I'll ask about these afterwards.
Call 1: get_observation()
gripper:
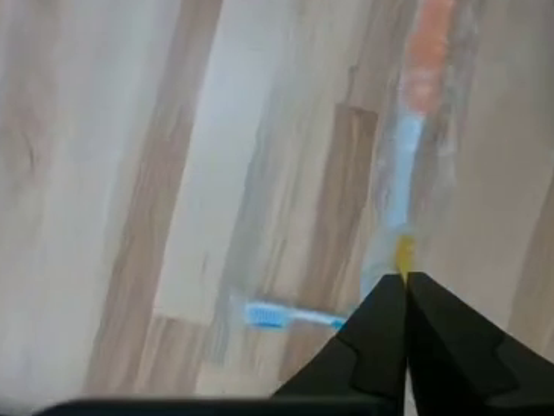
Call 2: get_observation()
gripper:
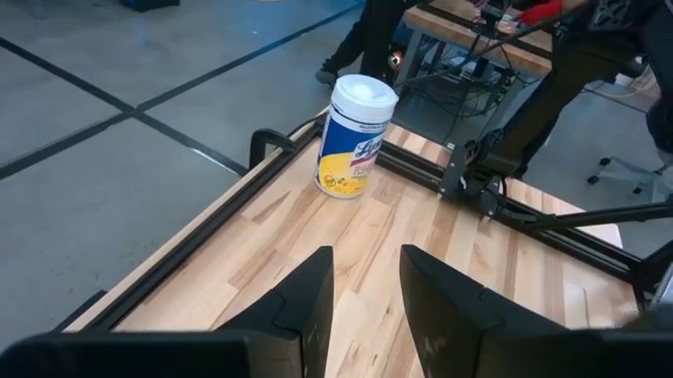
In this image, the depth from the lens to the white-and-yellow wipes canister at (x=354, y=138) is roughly 57 centimetres.
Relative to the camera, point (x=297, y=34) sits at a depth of 339 centimetres.
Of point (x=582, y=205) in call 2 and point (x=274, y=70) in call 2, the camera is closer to point (x=582, y=205) in call 2.
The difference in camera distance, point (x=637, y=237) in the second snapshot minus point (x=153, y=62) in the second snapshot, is -35 centimetres.
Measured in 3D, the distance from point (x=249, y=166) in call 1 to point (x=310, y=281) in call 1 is 10 centimetres.
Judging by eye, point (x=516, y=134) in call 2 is 57 centimetres from the camera.
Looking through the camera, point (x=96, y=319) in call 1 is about 39 centimetres away.
